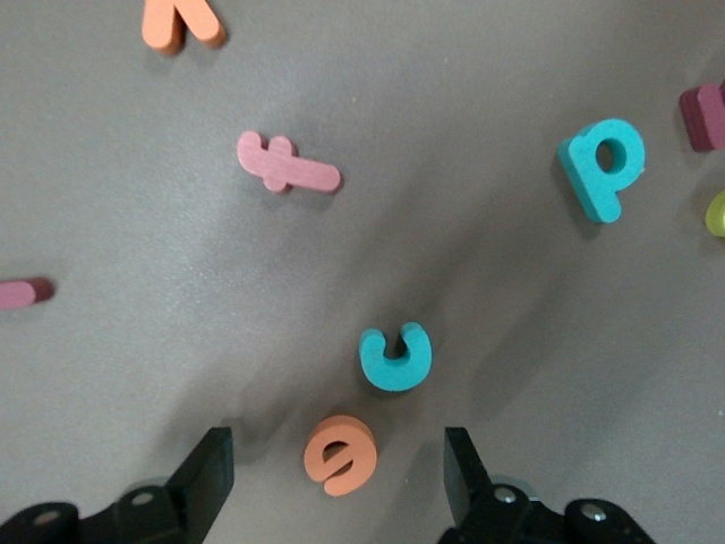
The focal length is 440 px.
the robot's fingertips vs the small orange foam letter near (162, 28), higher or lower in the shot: lower
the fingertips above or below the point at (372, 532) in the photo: above
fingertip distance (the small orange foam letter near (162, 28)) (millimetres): 150
